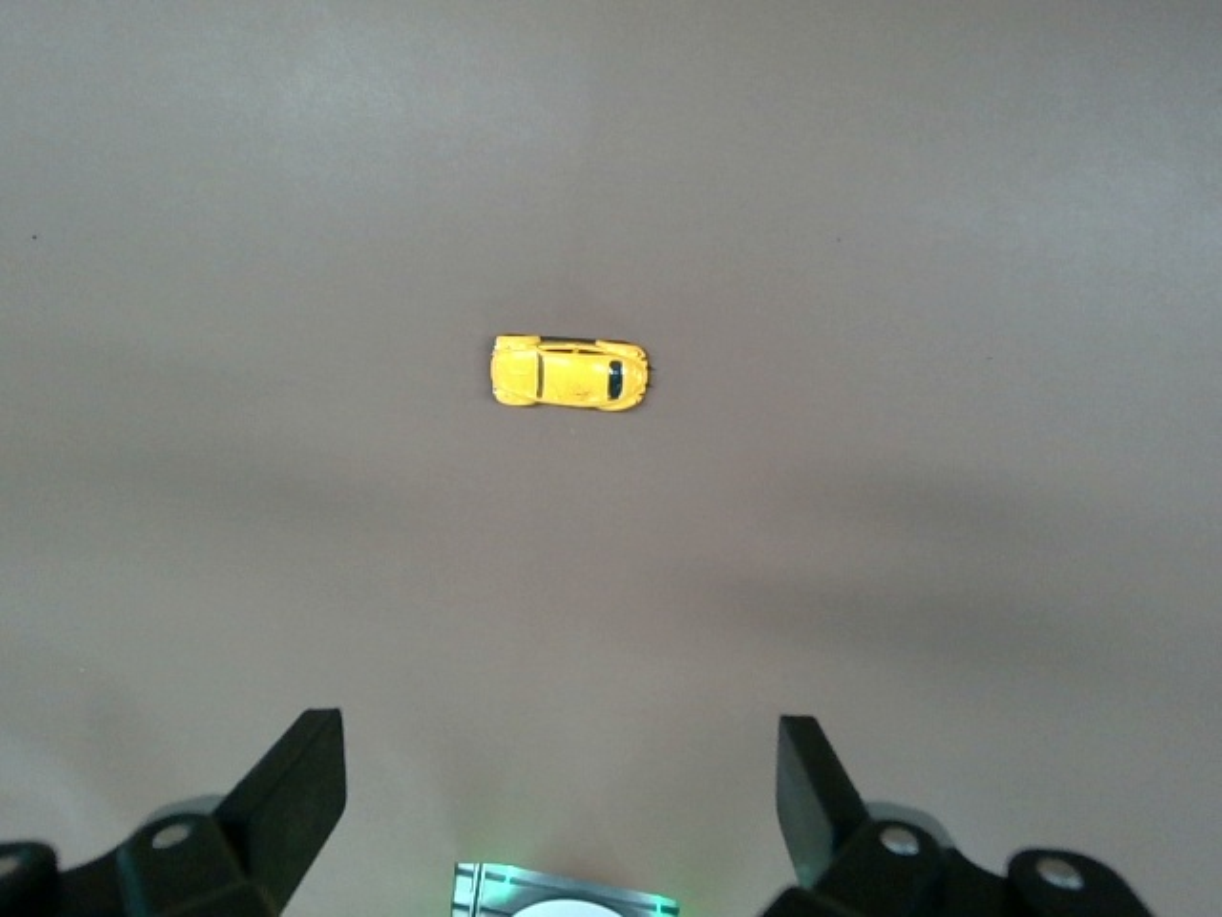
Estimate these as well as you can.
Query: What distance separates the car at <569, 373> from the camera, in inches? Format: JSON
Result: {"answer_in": 19.0}
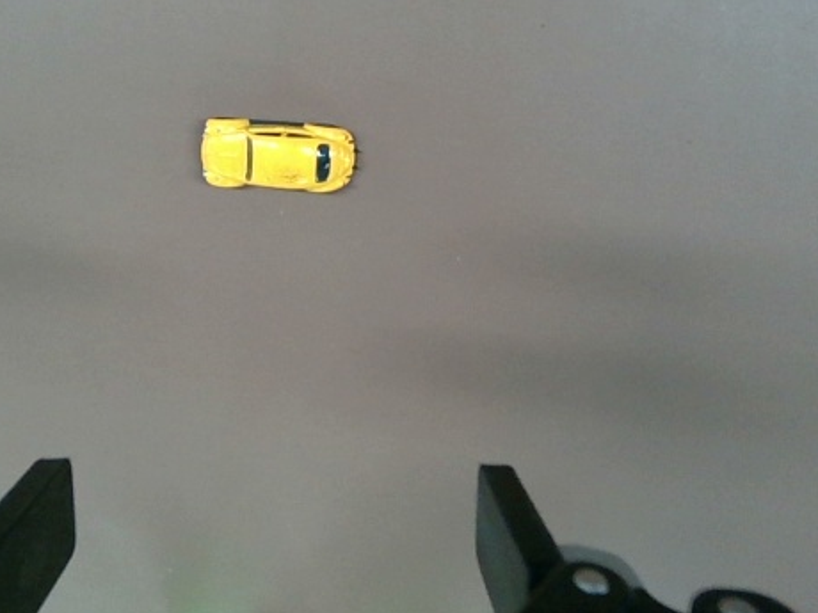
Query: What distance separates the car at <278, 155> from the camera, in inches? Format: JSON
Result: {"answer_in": 18.0}
